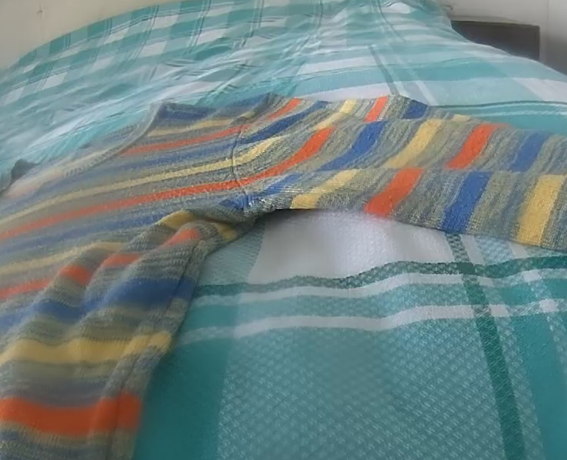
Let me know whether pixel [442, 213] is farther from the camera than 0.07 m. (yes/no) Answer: Yes
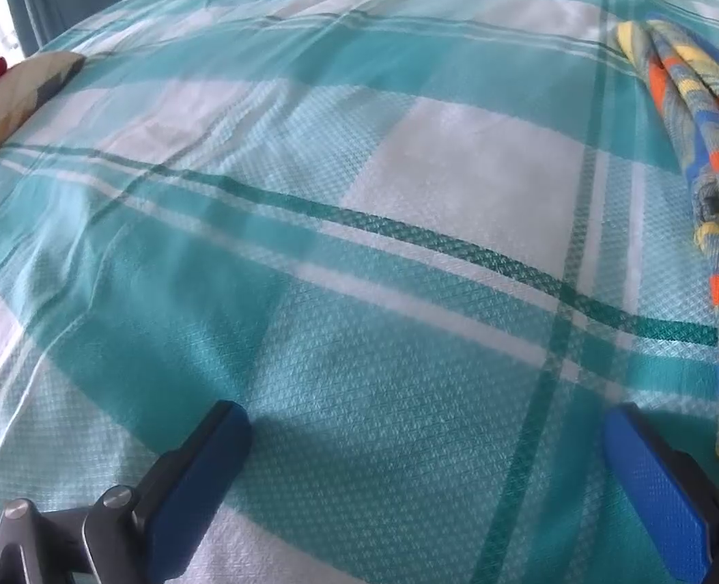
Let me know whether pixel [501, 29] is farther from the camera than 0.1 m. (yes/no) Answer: Yes
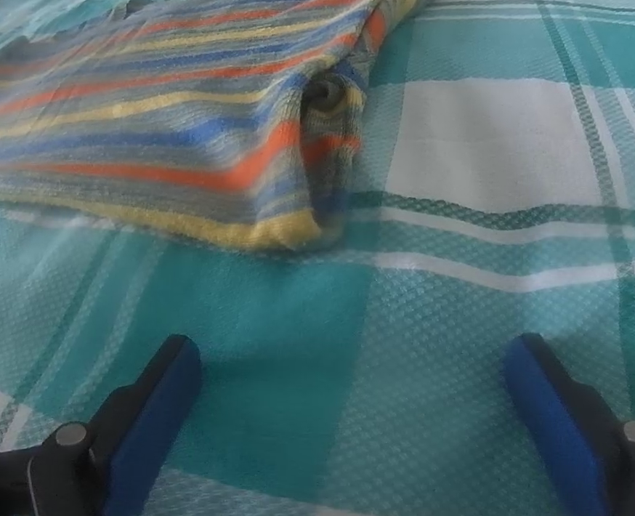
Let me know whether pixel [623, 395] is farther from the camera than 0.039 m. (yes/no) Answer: Yes
